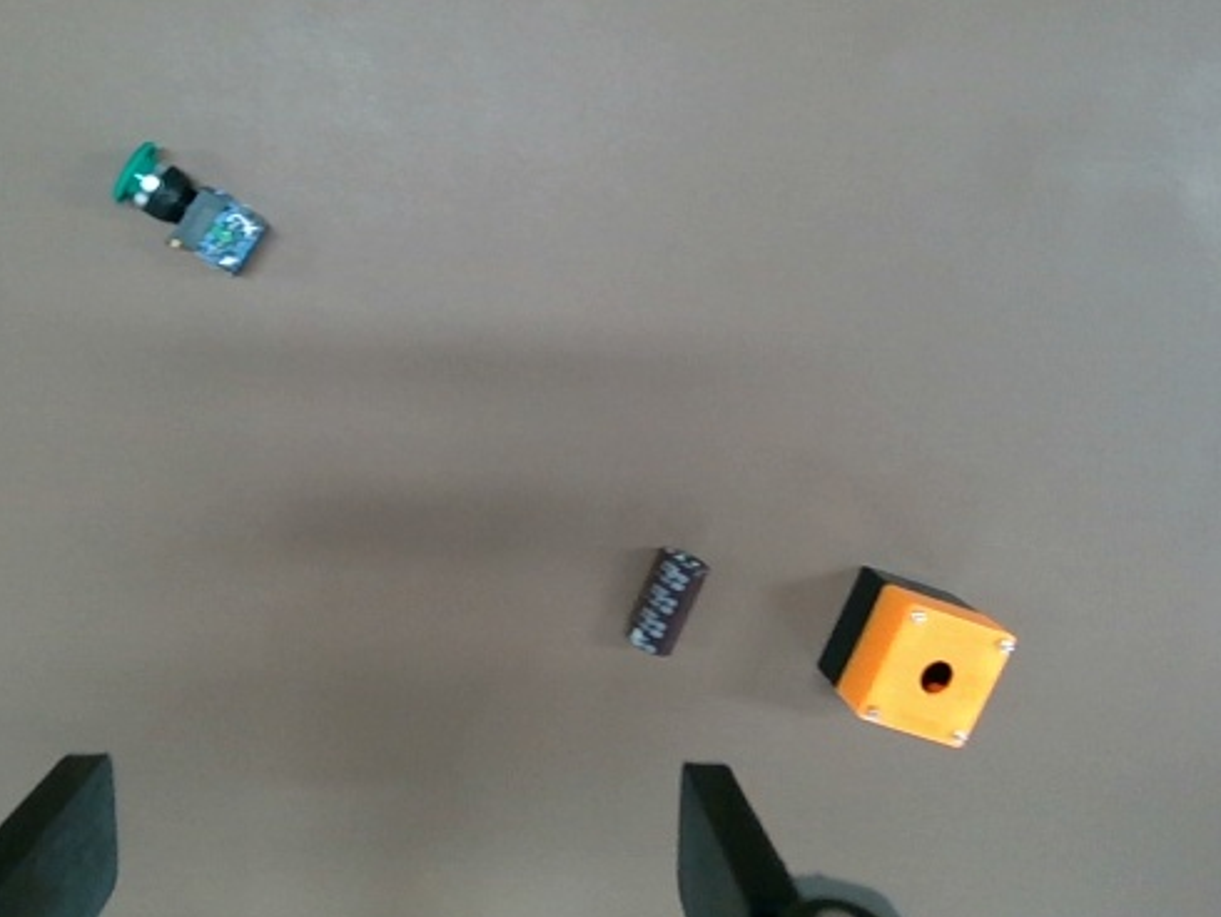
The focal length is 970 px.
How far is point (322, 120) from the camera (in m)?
0.533
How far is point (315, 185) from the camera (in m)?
0.541
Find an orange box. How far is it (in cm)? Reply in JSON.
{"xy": [918, 661], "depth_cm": 56.7}
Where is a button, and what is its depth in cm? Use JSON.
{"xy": [188, 205], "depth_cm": 51.8}
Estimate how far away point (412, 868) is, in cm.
64.7
